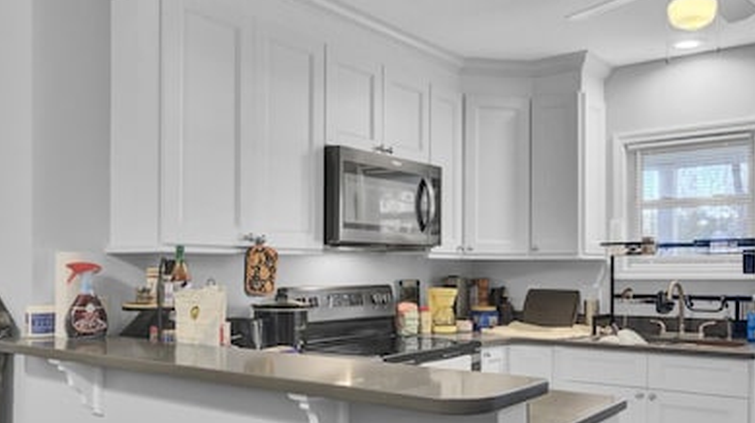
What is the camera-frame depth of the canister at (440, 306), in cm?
412.5
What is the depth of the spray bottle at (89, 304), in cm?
232.2
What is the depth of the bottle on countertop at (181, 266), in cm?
242.6
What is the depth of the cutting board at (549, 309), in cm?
434.0
